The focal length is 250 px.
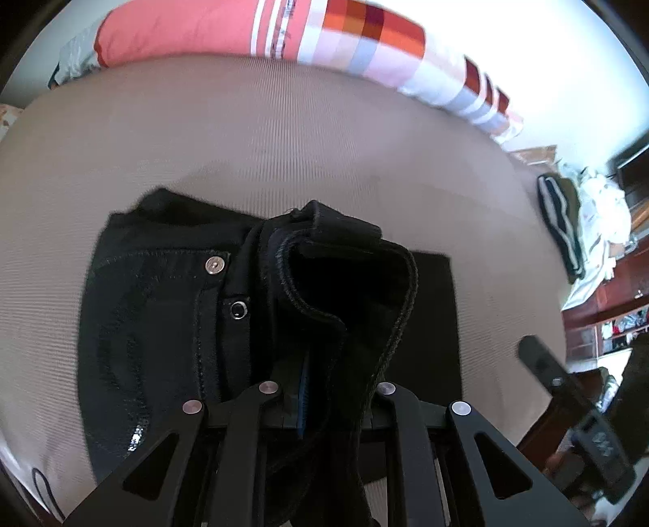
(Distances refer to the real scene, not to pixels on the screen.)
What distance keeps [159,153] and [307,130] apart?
0.17 metres

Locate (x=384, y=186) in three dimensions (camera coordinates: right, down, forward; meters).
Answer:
(0.066, -0.098, 0.261)

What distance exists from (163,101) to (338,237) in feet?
1.00

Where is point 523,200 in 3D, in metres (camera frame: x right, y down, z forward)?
(0.449, -0.167, 0.417)

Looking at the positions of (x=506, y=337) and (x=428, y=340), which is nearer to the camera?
(x=428, y=340)

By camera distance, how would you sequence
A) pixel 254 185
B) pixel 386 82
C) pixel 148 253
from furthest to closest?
pixel 386 82, pixel 254 185, pixel 148 253

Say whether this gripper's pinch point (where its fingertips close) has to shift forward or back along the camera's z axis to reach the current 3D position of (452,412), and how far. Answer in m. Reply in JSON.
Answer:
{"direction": "back", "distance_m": 0.068}

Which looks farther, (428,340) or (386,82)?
(386,82)

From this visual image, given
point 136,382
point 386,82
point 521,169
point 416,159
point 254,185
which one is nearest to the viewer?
point 136,382

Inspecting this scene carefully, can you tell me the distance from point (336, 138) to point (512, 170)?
50.9 cm

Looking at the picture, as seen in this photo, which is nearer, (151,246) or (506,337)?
(151,246)

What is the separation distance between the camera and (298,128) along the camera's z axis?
248mm

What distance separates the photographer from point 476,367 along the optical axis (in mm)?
232

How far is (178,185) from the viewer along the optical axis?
0.19m

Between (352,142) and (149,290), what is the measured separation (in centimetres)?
26.1

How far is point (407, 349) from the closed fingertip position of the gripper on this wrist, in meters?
0.11

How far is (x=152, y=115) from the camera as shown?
7.63 inches

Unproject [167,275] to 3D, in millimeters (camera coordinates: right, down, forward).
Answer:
(-93, 1, 127)

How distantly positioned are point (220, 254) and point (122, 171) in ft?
0.57

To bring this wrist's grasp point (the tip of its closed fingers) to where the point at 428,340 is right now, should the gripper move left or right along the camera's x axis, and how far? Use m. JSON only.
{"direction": "right", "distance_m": 0.098}

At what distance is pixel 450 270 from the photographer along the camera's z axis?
25.4 cm

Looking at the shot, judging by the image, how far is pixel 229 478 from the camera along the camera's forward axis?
0.04 m

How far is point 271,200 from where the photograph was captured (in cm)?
21.1

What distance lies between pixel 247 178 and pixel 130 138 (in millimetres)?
156

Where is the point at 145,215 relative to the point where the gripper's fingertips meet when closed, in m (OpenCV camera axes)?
(-0.135, -0.079, 0.017)

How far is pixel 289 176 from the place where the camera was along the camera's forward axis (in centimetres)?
22.5

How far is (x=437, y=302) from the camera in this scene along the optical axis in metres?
0.23
